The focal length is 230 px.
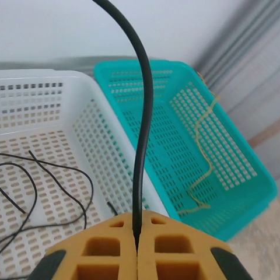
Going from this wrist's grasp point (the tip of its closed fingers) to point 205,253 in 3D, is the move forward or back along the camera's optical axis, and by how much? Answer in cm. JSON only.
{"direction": "back", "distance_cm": 3.3}

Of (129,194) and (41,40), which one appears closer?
(129,194)

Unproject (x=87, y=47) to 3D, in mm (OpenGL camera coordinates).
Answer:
(-114, 198, -485)

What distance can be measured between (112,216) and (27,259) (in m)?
0.13

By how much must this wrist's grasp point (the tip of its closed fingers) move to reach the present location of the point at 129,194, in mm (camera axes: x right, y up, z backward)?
(-13, -46, -237)

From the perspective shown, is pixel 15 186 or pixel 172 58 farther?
pixel 172 58

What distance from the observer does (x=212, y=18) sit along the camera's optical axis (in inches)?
24.00

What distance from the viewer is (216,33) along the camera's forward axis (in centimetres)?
68.0

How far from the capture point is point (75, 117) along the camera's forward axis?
1.303 feet

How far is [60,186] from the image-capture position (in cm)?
35.2

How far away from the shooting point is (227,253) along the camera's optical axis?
0.06 m

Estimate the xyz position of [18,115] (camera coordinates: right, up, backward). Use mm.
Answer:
(-194, 39, -357)

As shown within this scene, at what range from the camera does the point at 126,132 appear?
0.34 meters

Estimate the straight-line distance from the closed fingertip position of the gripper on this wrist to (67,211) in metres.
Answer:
0.28

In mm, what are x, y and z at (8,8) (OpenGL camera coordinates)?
(-204, 203, -341)

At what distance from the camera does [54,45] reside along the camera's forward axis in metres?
0.44

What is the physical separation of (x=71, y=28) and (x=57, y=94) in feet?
0.49

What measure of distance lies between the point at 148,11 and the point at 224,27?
30.4 cm

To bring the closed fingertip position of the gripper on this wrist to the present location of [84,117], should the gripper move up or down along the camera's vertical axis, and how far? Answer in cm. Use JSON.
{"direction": "up", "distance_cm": 7.2}

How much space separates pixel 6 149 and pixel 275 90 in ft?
2.14

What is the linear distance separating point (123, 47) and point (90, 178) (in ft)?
1.08

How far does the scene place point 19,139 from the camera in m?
0.37

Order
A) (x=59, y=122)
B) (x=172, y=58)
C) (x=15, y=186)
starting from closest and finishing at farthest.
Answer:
(x=15, y=186) → (x=59, y=122) → (x=172, y=58)

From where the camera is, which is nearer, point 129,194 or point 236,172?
point 129,194

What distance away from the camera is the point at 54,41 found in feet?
1.42

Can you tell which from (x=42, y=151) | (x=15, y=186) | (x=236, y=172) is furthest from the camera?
(x=236, y=172)
